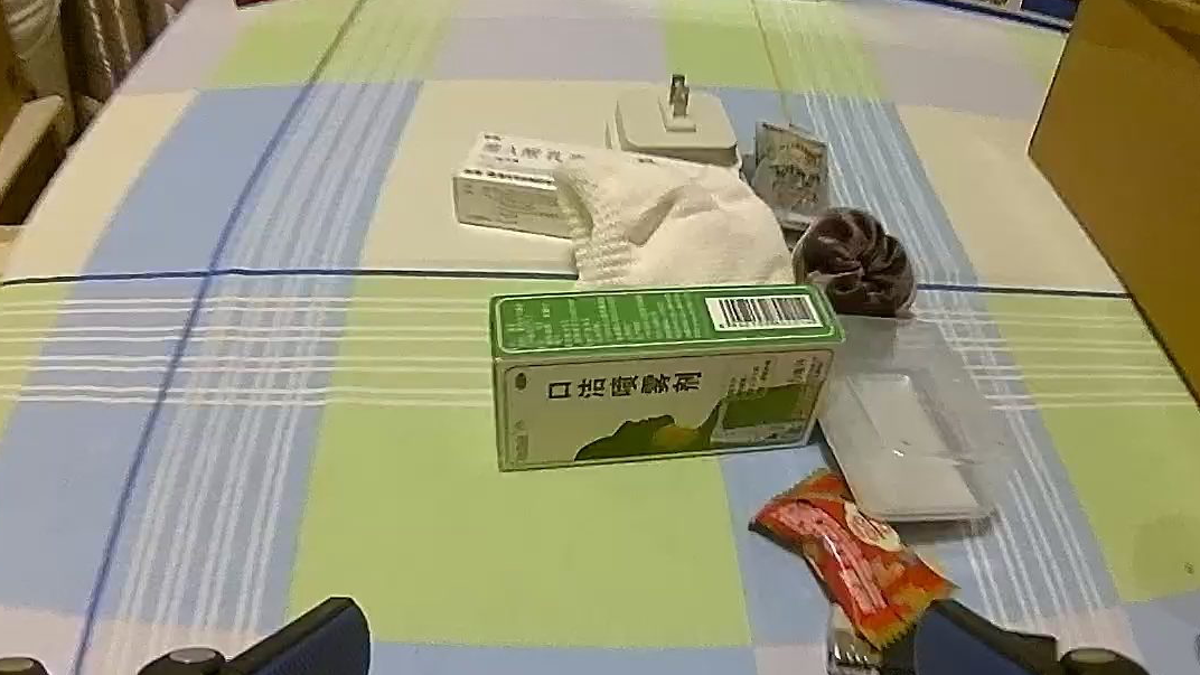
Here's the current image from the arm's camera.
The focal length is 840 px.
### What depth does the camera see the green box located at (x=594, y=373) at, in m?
0.260 m

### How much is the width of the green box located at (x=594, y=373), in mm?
59 mm

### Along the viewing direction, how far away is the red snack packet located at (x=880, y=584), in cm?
25.4 cm

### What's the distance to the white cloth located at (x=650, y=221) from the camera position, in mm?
308 mm

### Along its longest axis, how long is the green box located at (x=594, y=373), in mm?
112 mm

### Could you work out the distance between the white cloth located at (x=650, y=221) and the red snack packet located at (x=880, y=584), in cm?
15.4 cm

